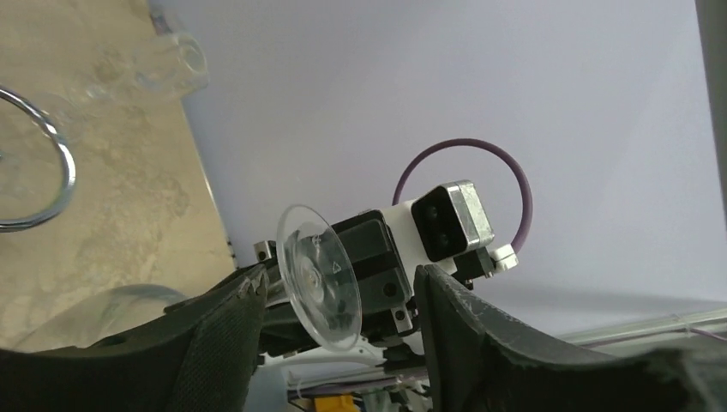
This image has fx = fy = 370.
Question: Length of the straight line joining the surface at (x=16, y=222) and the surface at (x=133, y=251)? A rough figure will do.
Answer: 16 cm

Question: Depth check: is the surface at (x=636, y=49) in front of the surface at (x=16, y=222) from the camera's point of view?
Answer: No

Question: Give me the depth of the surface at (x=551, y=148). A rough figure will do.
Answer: 67 cm

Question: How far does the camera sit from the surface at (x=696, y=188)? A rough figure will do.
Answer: 63 cm

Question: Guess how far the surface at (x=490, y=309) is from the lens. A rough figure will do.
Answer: 10 cm

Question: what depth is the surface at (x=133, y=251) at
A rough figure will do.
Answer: 54 cm

